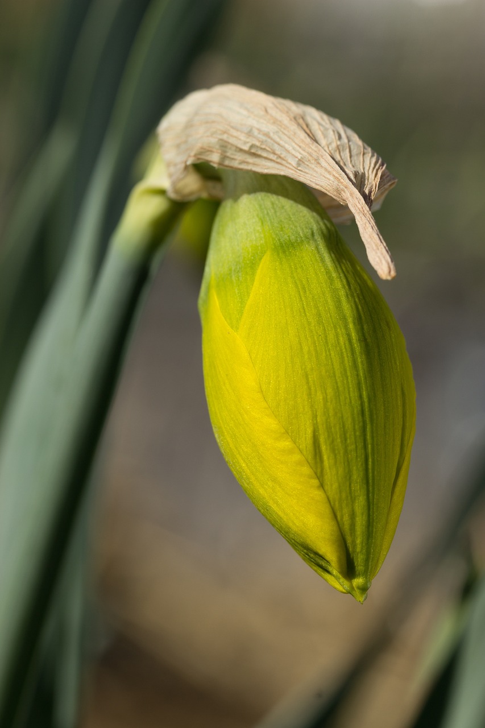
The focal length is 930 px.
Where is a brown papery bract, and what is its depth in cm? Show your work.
Position in the image: (276, 151)
Edges: (166, 114), (383, 195)
Span in the image = sqrt((383 - 166)^2 + (195 - 114)^2) = 232 px
Real span ≈ 2.4 cm
Depth = focal length * real span / span in the image = 930 * 2.4 / 232 = 9.6 cm
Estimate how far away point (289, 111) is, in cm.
9.8
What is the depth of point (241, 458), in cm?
9.0
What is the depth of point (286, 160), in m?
0.094
